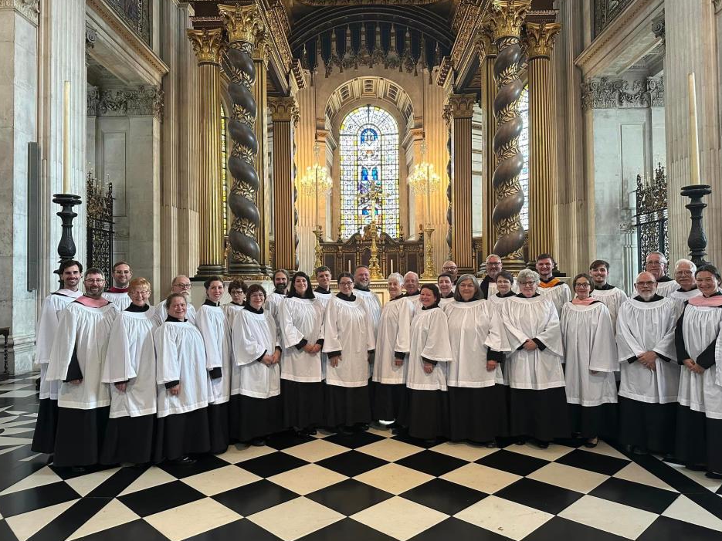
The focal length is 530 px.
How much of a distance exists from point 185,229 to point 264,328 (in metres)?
9.13

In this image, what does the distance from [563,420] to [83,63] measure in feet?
31.1

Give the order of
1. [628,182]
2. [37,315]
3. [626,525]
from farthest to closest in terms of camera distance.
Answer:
[628,182]
[37,315]
[626,525]

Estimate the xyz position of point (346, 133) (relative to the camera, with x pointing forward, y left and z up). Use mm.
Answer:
(23568, 649, 6075)

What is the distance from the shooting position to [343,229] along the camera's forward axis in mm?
22800

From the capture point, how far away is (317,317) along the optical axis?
217 inches

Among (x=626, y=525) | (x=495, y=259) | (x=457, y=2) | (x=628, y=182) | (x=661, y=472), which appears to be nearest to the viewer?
(x=626, y=525)

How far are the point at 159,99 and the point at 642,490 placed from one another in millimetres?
12933

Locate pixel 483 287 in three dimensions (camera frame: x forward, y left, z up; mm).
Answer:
(7144, -1656, -229)

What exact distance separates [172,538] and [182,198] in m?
11.4

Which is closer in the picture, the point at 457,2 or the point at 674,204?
the point at 674,204

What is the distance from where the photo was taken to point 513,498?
12.1ft

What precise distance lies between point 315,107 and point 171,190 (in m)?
9.37

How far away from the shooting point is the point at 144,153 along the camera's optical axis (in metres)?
12.8

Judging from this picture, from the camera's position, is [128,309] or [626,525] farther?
[128,309]

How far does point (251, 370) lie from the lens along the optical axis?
16.5 feet

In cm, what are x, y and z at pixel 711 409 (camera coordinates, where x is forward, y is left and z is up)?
(409, -271, -108)

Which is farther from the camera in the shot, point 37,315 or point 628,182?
point 628,182

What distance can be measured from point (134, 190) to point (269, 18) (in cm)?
523

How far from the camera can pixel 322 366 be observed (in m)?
5.43

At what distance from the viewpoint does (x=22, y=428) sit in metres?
5.28

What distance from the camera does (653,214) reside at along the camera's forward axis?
11416 mm

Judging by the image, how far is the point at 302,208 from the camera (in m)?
20.7
